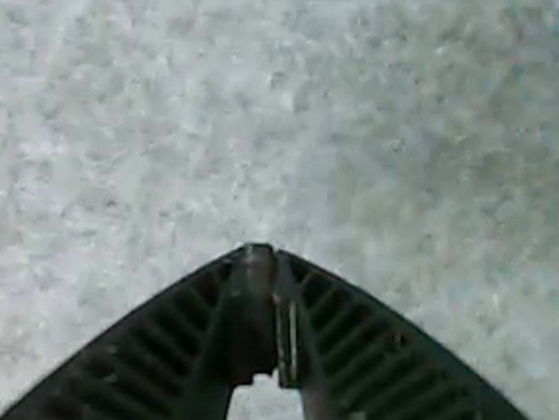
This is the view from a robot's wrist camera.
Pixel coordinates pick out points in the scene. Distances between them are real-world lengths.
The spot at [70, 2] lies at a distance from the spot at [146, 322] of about 6.7 centimeters.
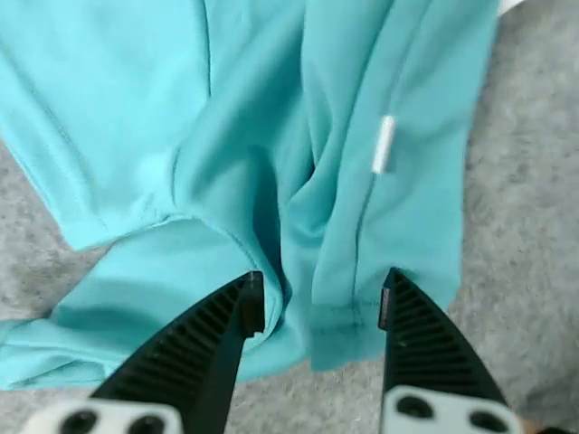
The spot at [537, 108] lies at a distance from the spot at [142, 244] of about 16.3 centimeters.
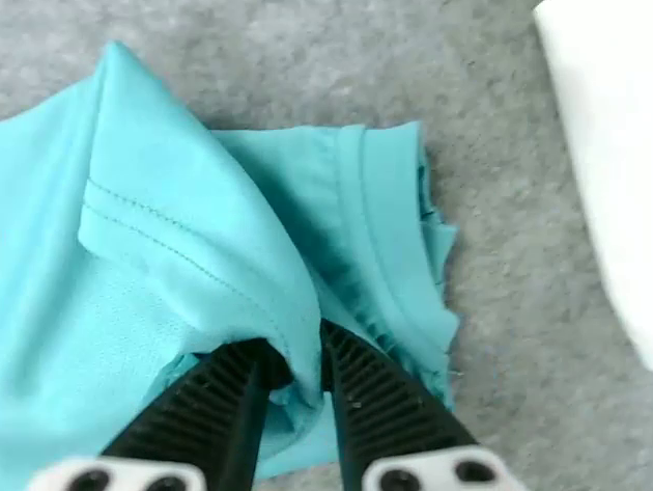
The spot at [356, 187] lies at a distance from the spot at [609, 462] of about 16.4 centimeters.
